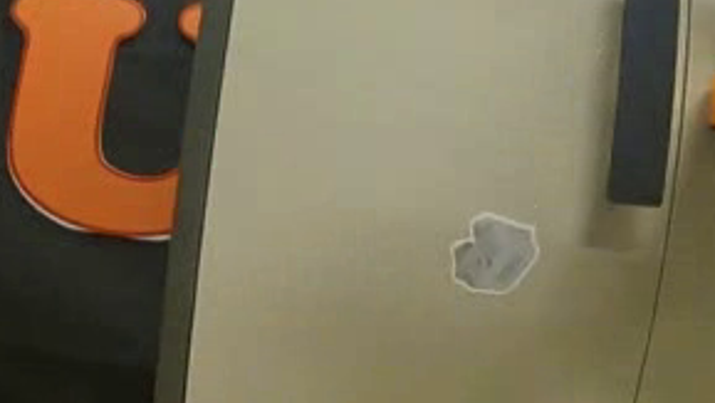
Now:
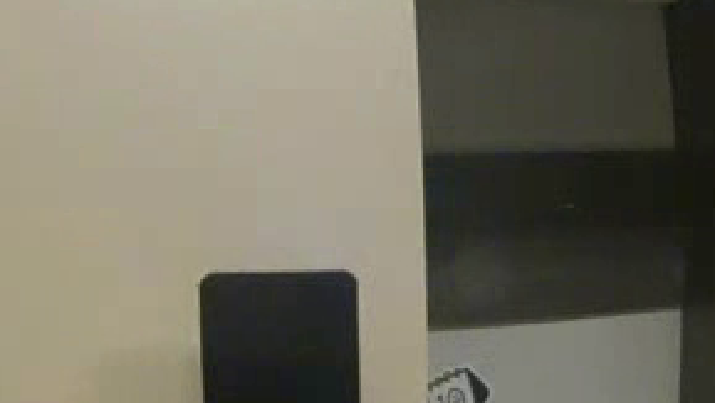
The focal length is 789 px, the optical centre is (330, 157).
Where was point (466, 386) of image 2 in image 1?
hidden
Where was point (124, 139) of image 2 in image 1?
out of view
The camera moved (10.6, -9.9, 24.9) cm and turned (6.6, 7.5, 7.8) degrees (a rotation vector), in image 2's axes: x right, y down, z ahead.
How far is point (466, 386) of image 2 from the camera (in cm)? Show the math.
Same point in image 1: hidden, so can't triangulate
Estimated depth ~ 46.6 cm
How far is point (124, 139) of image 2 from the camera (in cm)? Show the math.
Same point in image 1: out of view, so can't triangulate
Estimated depth ~ 16.6 cm
